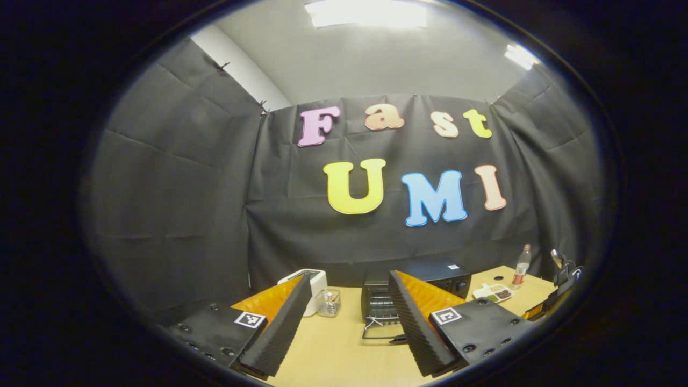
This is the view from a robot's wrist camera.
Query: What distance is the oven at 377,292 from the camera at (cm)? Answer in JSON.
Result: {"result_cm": 45.6}
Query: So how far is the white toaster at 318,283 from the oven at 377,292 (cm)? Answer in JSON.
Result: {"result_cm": 25.4}
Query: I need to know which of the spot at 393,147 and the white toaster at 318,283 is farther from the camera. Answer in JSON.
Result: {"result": "spot at 393,147"}
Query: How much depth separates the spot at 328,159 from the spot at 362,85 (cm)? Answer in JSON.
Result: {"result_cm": 91.5}
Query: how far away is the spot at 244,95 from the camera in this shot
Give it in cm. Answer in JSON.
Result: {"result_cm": 100.4}
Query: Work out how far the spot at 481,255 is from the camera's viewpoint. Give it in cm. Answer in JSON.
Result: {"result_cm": 68.0}
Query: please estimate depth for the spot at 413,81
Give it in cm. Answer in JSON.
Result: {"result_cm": 169.3}
